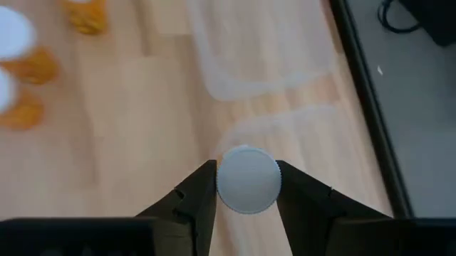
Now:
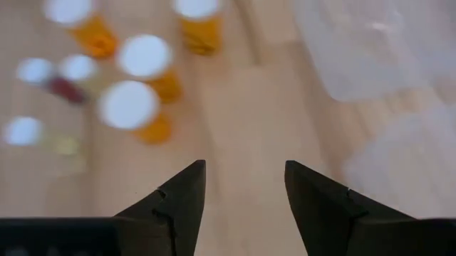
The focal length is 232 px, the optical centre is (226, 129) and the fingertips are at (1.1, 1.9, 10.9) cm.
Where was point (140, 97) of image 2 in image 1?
out of view
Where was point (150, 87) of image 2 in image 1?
[8, 70]
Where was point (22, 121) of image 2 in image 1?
out of view
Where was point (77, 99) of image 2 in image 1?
out of view
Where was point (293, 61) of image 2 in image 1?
[182, 55]
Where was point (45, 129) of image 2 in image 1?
out of view
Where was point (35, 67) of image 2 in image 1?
out of view
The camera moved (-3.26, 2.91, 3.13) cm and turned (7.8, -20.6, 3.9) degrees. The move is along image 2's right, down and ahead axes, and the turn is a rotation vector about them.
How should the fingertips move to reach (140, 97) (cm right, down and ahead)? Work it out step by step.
Same point in image 1: out of view, so can't triangulate
Depth ≈ 19.9 cm
Right of the camera = (x - centre x) · depth / focal length = (140 - 226) · 19.9 / 232 = -7.4 cm
Down from the camera = (y - centre y) · depth / focal length = (97 - 129) · 19.9 / 232 = -2.7 cm
Offset = (right, down, depth) - fingertips = (-7.4, -2.7, 19.9) - (1.1, 1.9, 10.9) = (-8.5, -4.6, 9.0) cm
Would the fingertips close on that exact spot? no
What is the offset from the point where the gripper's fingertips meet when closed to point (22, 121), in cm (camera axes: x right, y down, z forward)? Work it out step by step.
Same point in image 1: out of view, so can't triangulate
Depth ≈ 20.5 cm
Right of the camera ≈ -18.2 cm
Down from the camera ≈ -0.7 cm
Offset = (right, down, depth) - fingertips = (-18.2, -0.7, 20.5) - (1.1, 1.9, 10.9) = (-19.3, -2.6, 9.6) cm
Would the fingertips close on that exact spot? no
